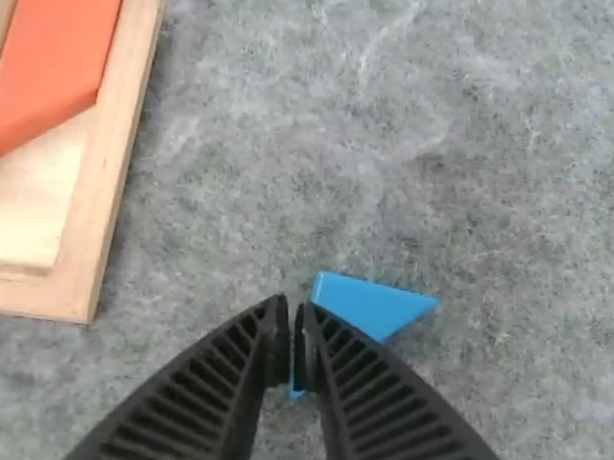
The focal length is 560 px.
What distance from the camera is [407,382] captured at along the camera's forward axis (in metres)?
0.100

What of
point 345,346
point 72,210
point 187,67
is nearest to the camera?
point 345,346

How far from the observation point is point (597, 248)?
17.8 centimetres

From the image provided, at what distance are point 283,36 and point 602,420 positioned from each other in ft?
0.501

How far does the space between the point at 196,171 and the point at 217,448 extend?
0.304ft

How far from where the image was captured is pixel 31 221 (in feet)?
0.481

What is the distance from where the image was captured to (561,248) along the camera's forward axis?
17.6cm

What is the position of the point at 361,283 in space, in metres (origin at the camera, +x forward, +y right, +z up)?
(0.152, 0.015, -0.015)

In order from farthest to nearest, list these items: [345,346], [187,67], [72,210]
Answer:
[187,67], [72,210], [345,346]

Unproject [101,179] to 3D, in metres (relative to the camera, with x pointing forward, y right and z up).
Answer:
(0.146, -0.053, 0.013)

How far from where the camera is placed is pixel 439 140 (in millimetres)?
178

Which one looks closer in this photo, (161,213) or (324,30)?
(161,213)

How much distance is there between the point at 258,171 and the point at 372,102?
4.4 cm

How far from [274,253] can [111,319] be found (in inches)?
1.81

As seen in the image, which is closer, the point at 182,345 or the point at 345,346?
the point at 345,346

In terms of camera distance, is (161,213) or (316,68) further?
(316,68)

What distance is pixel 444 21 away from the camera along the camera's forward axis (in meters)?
0.189

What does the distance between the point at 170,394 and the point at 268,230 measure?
0.070 meters

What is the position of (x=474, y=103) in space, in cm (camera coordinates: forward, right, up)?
(18.4, 5.6, 4.2)

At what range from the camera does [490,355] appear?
0.163 m

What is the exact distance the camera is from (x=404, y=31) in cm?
18.5

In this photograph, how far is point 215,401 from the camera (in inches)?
3.83

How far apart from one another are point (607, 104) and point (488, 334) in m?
0.096
